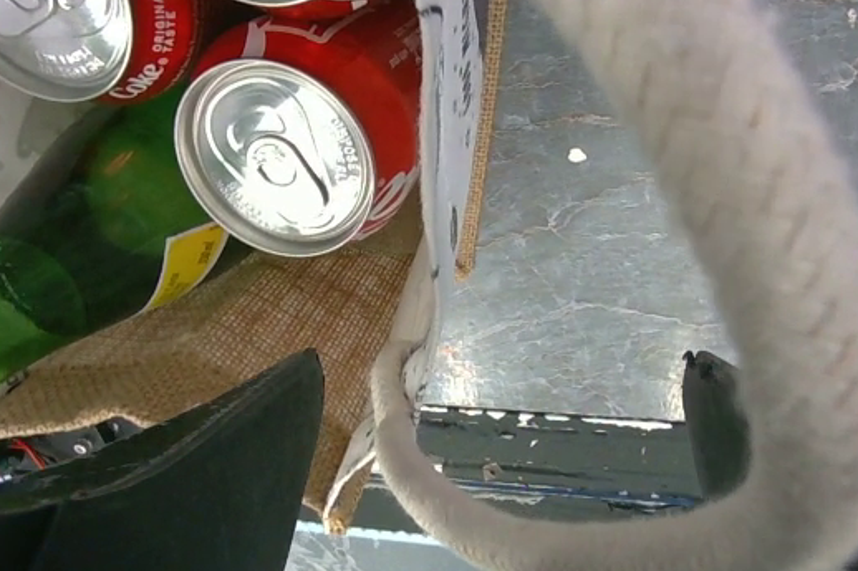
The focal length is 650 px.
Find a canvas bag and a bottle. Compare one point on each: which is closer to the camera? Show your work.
Canvas bag: pixel (171, 358), depth ≈ 19.5 cm
Bottle: pixel (101, 237), depth ≈ 17.5 cm
Comparison: 17.5 < 19.5
Answer: bottle
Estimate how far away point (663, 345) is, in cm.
32.2
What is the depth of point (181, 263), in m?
0.194
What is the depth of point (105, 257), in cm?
17.5
